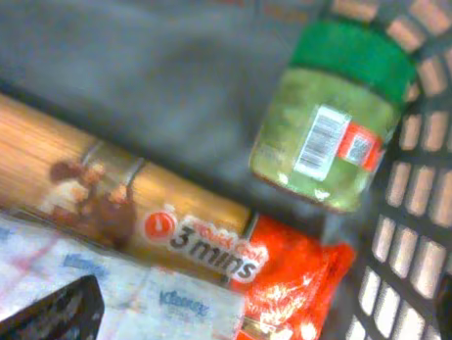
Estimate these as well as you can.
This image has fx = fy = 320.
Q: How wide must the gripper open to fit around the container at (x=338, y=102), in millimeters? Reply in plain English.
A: The true width of the container at (x=338, y=102) is 64 millimeters.
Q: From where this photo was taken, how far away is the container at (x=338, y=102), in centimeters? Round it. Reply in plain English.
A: The container at (x=338, y=102) is at a depth of 15 centimeters.
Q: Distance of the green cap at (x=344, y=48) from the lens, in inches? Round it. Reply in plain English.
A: From the viewpoint of this photo, the green cap at (x=344, y=48) is 6 inches away.
